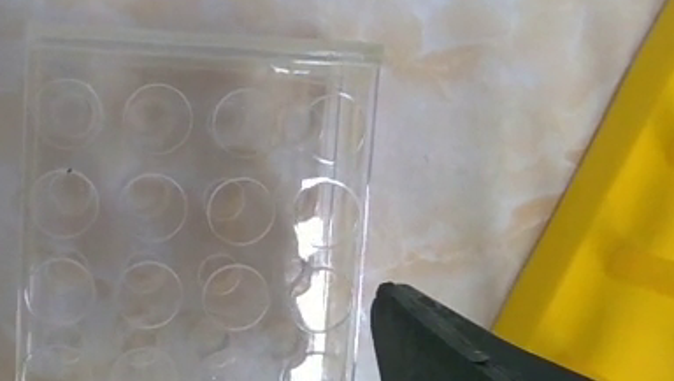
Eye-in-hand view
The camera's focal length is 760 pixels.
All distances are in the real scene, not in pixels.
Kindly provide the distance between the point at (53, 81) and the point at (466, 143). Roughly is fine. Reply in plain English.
The real-world distance between the point at (53, 81) and the point at (466, 143) is approximately 11 cm.
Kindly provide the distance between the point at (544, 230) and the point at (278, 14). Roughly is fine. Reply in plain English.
The real-world distance between the point at (544, 230) and the point at (278, 14) is approximately 9 cm.
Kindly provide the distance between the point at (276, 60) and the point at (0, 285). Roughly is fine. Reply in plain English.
The real-world distance between the point at (276, 60) and the point at (0, 285) is approximately 9 cm.
